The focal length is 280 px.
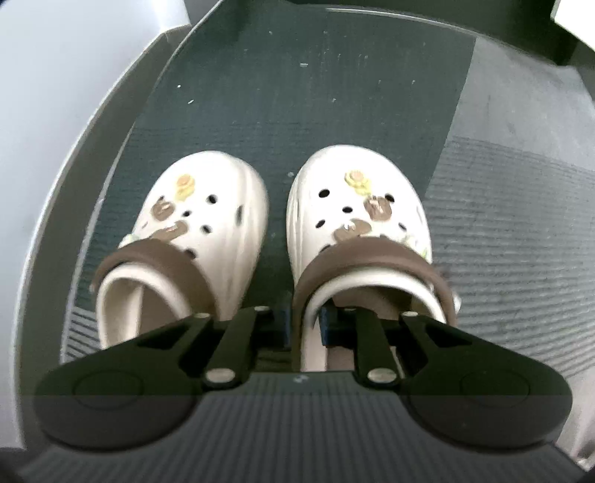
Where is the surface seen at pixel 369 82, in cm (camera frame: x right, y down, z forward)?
(10.5, -22.9, 36.9)

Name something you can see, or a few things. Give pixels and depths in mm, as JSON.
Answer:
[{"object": "dark green mat", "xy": [297, 92], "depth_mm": 367}]

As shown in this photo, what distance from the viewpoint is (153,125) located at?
356mm

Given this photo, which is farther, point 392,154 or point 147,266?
point 392,154

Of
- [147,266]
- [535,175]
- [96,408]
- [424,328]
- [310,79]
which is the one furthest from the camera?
[310,79]

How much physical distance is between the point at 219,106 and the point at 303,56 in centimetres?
17.9

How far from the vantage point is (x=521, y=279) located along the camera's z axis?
228mm

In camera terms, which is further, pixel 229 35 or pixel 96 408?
pixel 229 35

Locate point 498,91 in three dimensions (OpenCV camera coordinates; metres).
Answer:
(0.363, -0.260, 0.365)

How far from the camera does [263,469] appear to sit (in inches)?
1.31

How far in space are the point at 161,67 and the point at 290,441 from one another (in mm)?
504

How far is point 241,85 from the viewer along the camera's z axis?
0.385m

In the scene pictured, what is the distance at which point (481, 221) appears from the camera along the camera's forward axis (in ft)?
0.858

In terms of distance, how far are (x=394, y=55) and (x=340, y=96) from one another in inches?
7.03

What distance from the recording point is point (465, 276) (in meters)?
0.238

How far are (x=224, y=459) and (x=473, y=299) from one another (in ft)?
0.873

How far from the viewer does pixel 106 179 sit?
11.22 inches

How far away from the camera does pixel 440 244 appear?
0.254 m
